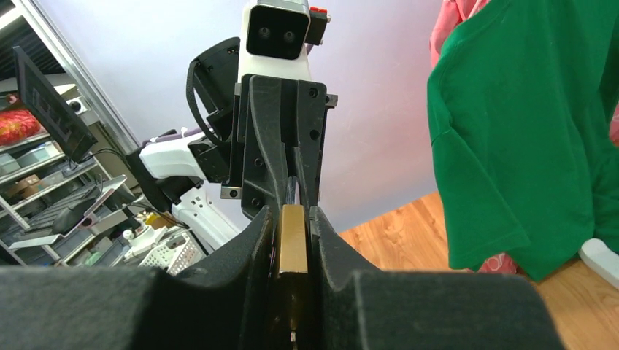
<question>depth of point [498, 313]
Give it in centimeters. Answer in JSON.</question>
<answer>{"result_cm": 3.1}</answer>
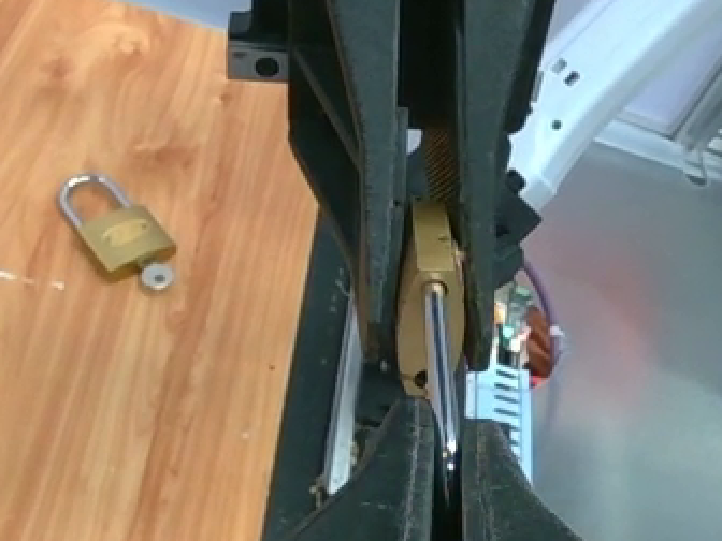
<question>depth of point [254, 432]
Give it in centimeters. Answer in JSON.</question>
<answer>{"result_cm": 55.3}</answer>
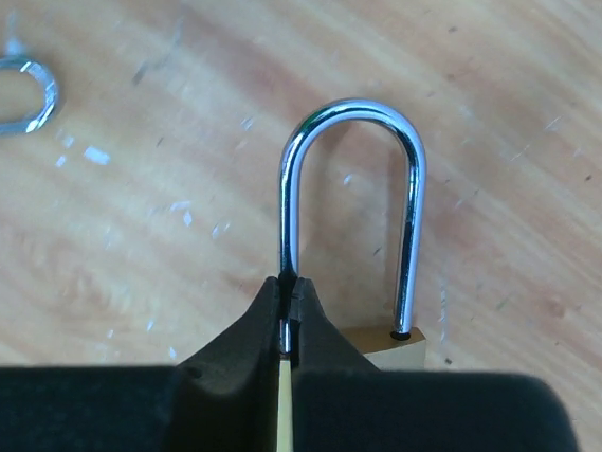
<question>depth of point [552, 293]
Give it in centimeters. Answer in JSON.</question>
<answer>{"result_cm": 16.7}</answer>
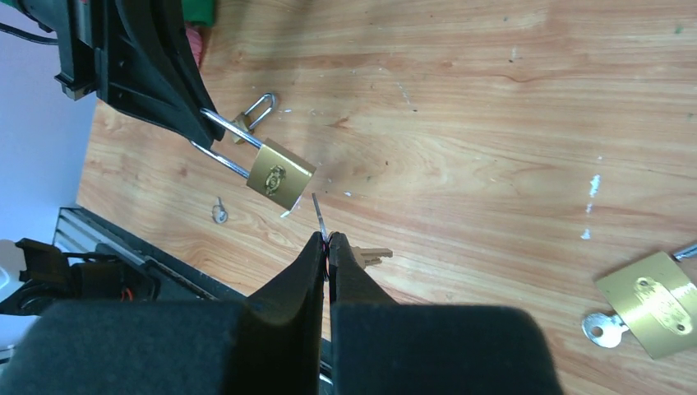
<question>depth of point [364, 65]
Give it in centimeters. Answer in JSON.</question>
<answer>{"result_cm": 33.9}</answer>
